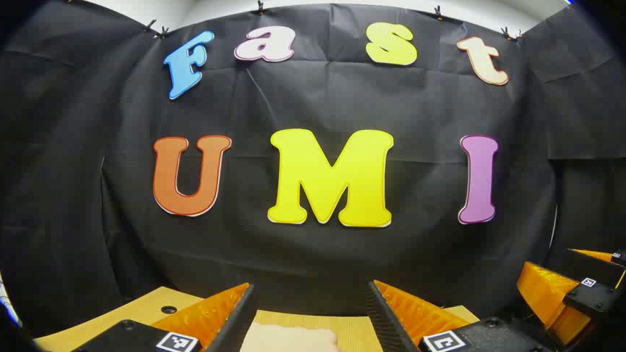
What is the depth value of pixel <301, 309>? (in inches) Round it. 24 in or so.
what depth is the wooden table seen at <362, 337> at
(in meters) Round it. 0.48 m or so.
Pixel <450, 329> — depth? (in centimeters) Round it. Depth: 6 cm.
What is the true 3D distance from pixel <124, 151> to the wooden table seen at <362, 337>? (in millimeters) approx 1068 mm
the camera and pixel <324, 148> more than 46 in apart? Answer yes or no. No
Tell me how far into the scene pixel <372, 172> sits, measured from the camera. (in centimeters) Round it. It's 64 cm away.
